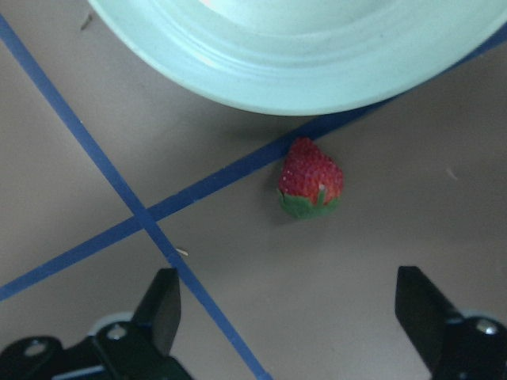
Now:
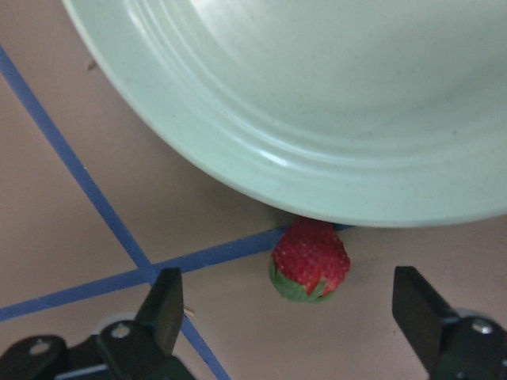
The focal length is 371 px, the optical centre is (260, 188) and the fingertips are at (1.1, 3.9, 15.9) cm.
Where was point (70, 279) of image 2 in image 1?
[71, 240]
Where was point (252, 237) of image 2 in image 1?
[245, 157]
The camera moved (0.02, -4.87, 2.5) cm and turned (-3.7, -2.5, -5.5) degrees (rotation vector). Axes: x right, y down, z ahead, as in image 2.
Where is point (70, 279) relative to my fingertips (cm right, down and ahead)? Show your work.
Same point in image 1: (71, 240)
Lens distortion: small
With the camera's turn undone = (71, 240) rotated by (3.7, 2.5, 5.5) degrees = (89, 198)
Parallax in y = 198 - 279 = -81 px
Pixels from centre = 198 - 188 = 10 px
Depth = (focal length × move down - pixels from centre × move ahead) / parallax = (371 × (-4.87) - 10 × 2.5) / (-81) = (-1806.77 - 25) / (-81) = -1831.77 / (-81) = 22.6 cm
Right of the camera = (x - centre x) × depth / focal length = (70 - 260) × 22.6 / 371 = -11.6 cm
Down from the camera = (y - centre y) × depth / focal length = (279 - 188) × 22.6 / 371 = 5.5 cm
From the fingertips = (right, down, depth) - fingertips = (-11.6, 5.5, 22.6) - (1.1, 3.9, 15.9) = (-12.7, 1.6, 6.7) cm
Between the fingers? no
